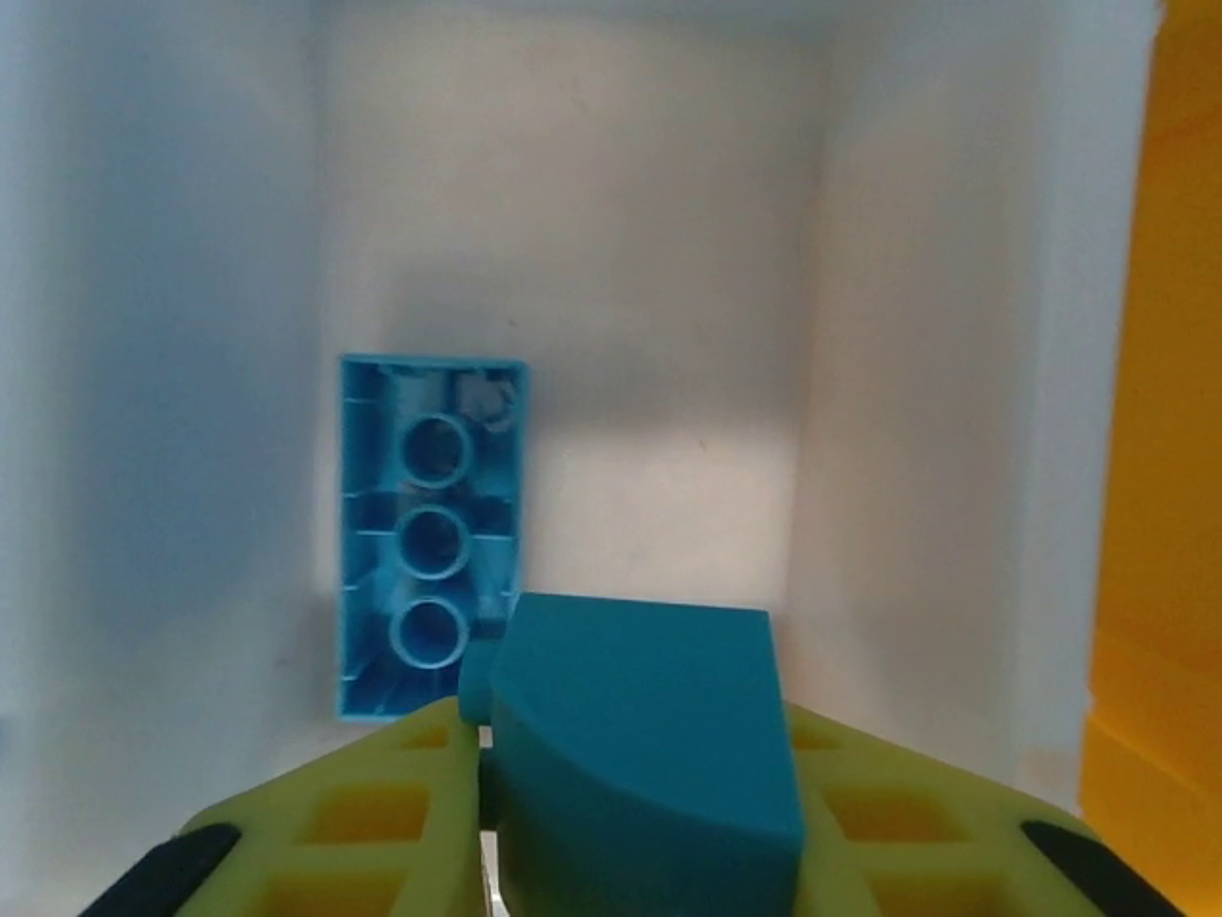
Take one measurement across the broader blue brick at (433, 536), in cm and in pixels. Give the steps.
Physical size ≈ 3.0 cm
Opposite edges: (343, 536), (519, 537)
Size in pixels = √((519 − 343)² + (537 − 536)²) = 176 px
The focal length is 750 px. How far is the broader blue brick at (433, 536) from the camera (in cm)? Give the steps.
Distance = focal length × physical size ÷ size in pixels = 750 × 3.0 ÷ 176 = 12.8 cm
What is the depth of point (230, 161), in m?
0.12
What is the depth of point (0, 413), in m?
0.09
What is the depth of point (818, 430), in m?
0.15
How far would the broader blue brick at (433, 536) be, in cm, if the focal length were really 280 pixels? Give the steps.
Distance = focal length × physical size ÷ size in pixels = 280 × 3.0 ÷ 176 = 4.8 cm
